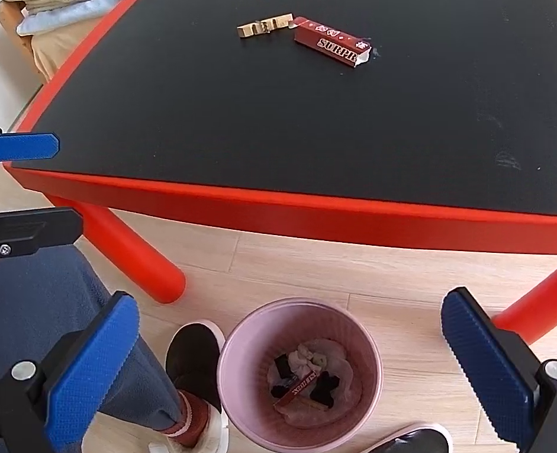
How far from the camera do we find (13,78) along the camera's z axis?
1194 mm

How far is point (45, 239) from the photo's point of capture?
0.135 meters

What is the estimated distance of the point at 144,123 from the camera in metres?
0.311

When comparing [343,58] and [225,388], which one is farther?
[225,388]

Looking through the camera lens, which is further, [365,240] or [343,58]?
[343,58]

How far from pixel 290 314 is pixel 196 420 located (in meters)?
0.236

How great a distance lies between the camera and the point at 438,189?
0.217 m

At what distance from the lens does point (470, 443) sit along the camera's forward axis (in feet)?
1.601

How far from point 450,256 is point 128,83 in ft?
2.062

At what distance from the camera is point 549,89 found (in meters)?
0.234

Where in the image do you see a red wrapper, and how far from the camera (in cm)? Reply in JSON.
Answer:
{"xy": [302, 386], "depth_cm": 57.8}

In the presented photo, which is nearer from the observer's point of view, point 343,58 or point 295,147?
point 295,147

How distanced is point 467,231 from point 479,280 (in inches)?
19.64

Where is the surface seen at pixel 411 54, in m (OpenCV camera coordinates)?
(0.119, -0.151, 0.284)

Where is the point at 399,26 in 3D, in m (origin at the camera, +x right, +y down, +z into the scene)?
(0.120, -0.196, 0.308)

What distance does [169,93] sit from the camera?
324 millimetres

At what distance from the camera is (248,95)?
0.298 metres

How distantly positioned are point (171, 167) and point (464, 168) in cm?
21.6
